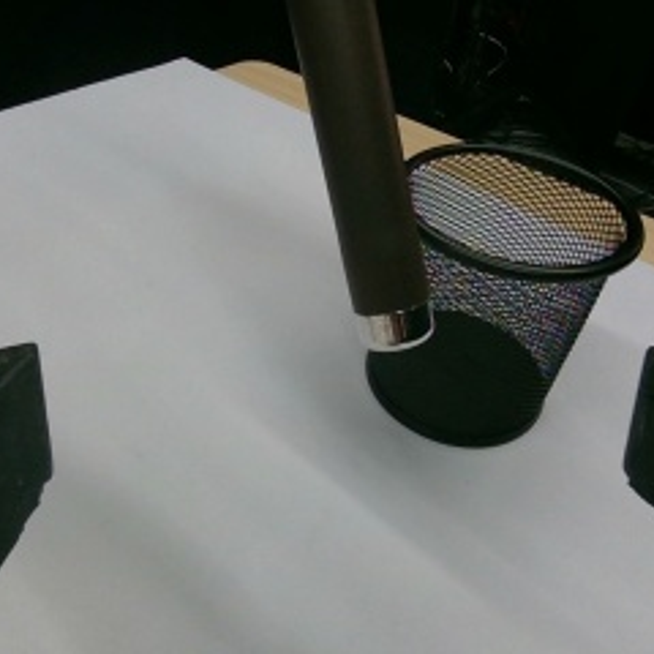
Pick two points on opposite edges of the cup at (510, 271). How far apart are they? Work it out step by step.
Real span ≈ 12.4 cm
Endpoints: (472, 446), (537, 153)
Span in pixels = √((537 - 472)² + (446 - 153)²) = 300 px
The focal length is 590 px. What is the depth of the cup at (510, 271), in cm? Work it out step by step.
Depth = focal length × real span / span in pixels = 590 × 12.4 / 300 = 24.4 cm
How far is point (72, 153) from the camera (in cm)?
42.2
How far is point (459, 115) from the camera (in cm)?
193.1
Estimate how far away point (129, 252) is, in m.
0.343
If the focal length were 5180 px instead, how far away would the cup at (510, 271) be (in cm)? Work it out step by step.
Depth = focal length × real span / span in pixels = 5180 × 12.4 / 300 = 214.1 cm
